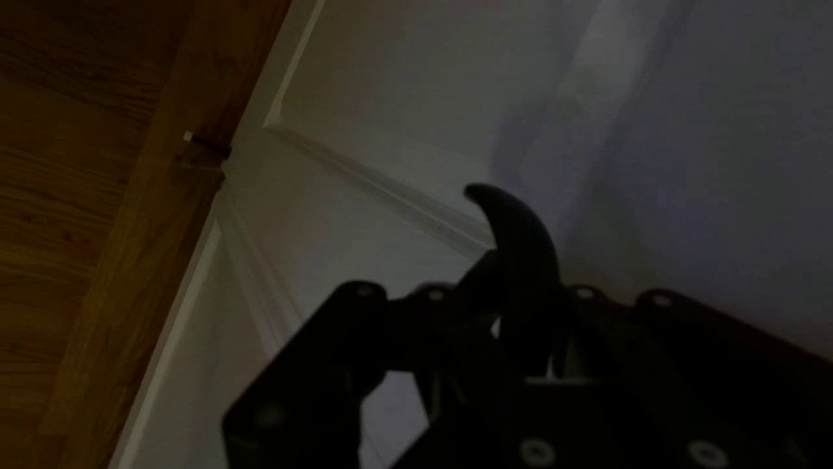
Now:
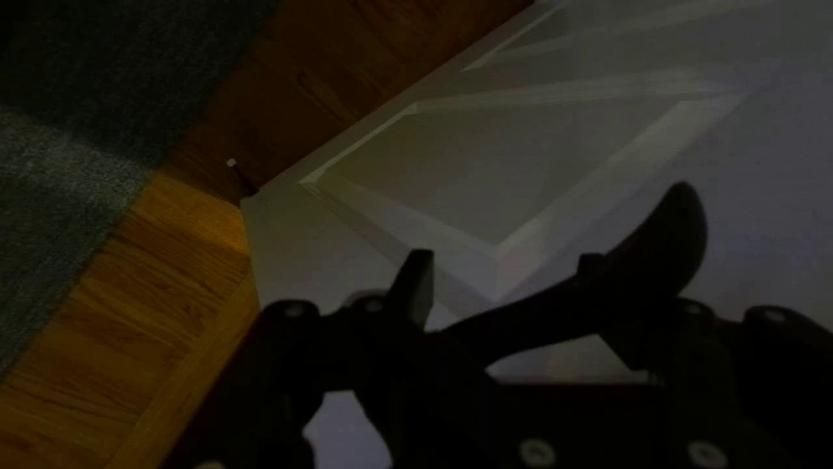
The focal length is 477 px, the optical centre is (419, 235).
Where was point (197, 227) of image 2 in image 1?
[40, 136]
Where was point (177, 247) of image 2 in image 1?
[23, 166]
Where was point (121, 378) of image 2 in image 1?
[18, 329]
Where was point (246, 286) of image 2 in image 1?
[132, 197]
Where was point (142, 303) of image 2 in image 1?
[6, 241]
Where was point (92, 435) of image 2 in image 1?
[11, 395]
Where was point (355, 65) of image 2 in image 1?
out of view
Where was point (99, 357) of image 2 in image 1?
out of view
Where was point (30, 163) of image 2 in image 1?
out of view
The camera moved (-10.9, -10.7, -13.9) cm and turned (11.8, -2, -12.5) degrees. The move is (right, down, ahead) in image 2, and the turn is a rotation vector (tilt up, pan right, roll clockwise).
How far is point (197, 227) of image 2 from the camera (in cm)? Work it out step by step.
Same point in image 1: (40, 136)
Lens distortion: small
Without the rotation = (40, 136) rotated by (-11.8, 2, 12.5) degrees = (97, 164)
Disparity in x = 97 - 197 = -100 px
Pixels from centre = 97 - 419 = -322 px
Depth = (focal length * move right - pixels from centre * move ahead) / disparity = (477 * (-10.9) - (-322) * (-13.9)) / (-100) = (-5199.3 - 4475.8) / (-100) = -9675.1 / (-100) = 96.8 cm
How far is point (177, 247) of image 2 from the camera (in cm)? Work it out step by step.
Same point in image 1: (23, 166)
Lens distortion: small
Without the rotation = (23, 166) rotated by (-11.8, 2, 12.5) degrees = (72, 187)
Disparity in x = 72 - 177 = -105 px
Pixels from centre = 72 - 419 = -347 px
Depth = (focal length * move right - pixels from centre * move ahead) / disparity = (477 * (-10.9) - (-347) * (-13.9)) / (-105) = (-5199.3 - 4823.3) / (-105) = -10022.6 / (-105) = 95.5 cm
